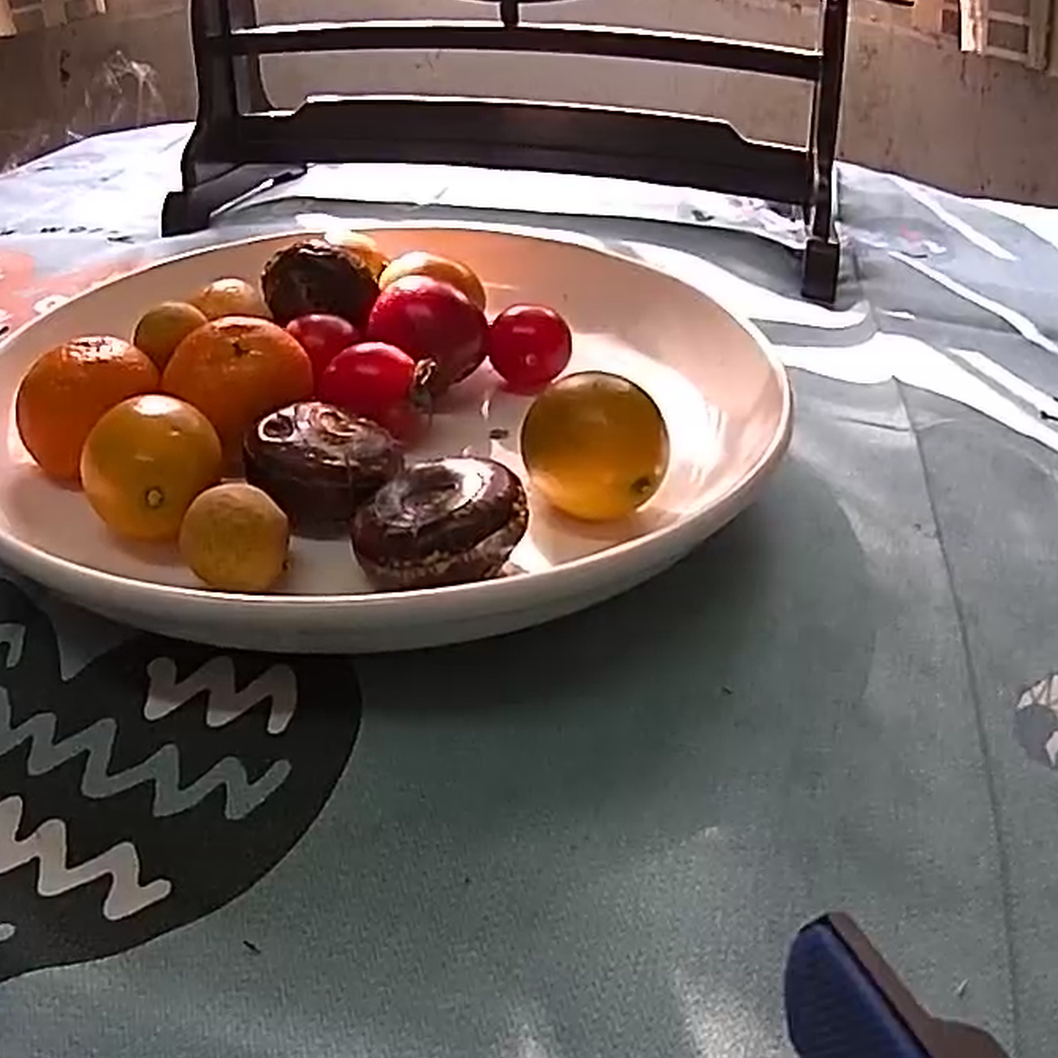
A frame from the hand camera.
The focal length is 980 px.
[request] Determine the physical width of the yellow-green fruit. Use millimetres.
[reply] 39 millimetres
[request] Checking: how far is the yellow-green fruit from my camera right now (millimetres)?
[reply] 237 millimetres
